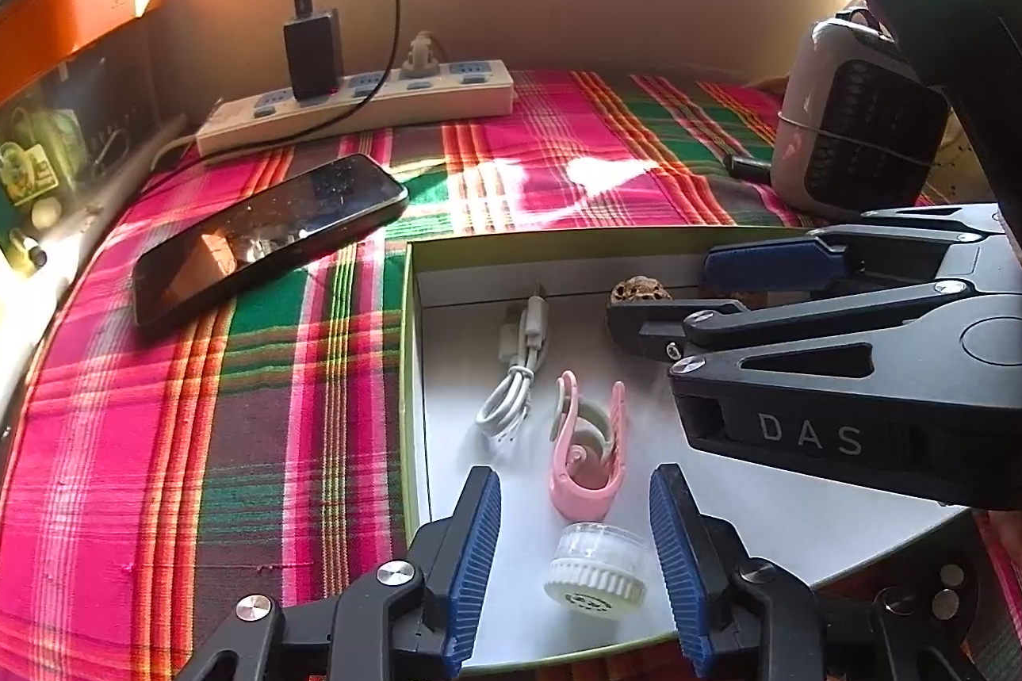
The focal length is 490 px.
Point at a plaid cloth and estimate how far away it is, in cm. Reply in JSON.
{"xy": [205, 468], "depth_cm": 14.0}
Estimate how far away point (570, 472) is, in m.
0.142
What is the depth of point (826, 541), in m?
0.147
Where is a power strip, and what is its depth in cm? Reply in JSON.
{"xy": [461, 89], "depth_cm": 30.9}
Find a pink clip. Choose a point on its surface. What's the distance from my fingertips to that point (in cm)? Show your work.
Where the fingertips would meet: at (572, 481), depth ≈ 13.1 cm
Pink clip: at (588, 461), depth ≈ 14.6 cm
Forward = object depth - fingertip depth = 14.6 - 13.1 = 1.5 cm
Right of the fingertips ≈ 0.5 cm
Down from the fingertips ≈ -0.2 cm
Total distance = √(forward² + right² + down²) = √(1.5² + 0.5² + (-0.2)²) = 1.6 cm
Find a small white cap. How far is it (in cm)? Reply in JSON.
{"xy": [593, 575], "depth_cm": 11.0}
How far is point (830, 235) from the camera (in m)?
0.148
